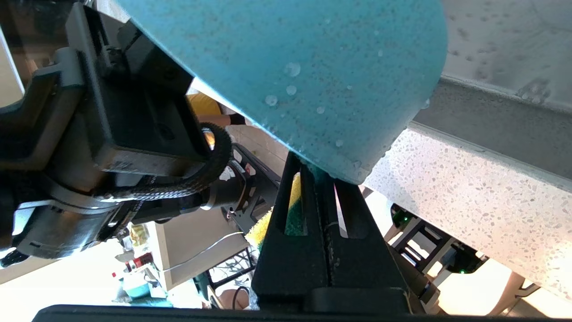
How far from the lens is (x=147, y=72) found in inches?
5.26

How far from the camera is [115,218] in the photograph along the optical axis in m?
0.198

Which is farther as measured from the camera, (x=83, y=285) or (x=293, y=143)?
(x=83, y=285)

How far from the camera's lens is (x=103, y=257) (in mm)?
3689

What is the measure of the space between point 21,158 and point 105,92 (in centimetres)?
5.9

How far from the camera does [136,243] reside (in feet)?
5.323

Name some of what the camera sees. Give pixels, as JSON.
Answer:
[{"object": "sponge", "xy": [292, 209]}]

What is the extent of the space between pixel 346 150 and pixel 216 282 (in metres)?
2.406

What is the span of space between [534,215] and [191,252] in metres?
1.771

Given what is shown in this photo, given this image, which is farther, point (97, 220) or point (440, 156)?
point (440, 156)

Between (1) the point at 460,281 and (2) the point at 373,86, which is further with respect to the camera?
(1) the point at 460,281

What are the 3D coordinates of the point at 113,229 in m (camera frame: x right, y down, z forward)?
(-0.125, 0.048, 0.205)

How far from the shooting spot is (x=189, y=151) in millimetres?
139

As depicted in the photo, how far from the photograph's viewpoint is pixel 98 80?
126 millimetres

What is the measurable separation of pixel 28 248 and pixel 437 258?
0.990 metres

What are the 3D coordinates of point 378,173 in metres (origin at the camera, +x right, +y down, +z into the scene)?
(0.116, 0.015, 0.371)

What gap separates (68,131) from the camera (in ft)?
0.452

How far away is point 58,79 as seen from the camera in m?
0.128
